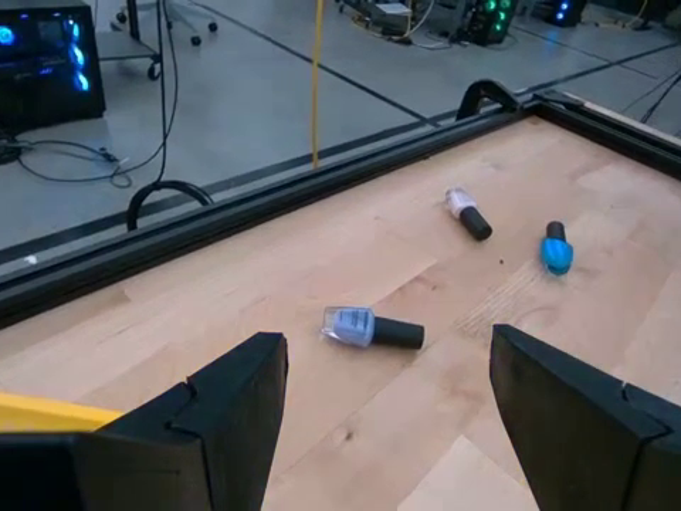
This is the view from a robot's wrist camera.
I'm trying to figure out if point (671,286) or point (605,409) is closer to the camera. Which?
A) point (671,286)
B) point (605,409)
B
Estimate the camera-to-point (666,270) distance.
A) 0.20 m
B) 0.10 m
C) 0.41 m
C
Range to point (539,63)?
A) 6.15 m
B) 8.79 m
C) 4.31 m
C
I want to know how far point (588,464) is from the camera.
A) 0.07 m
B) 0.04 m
A
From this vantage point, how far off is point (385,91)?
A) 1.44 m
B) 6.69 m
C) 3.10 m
C
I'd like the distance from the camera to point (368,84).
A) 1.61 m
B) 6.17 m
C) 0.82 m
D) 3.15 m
D
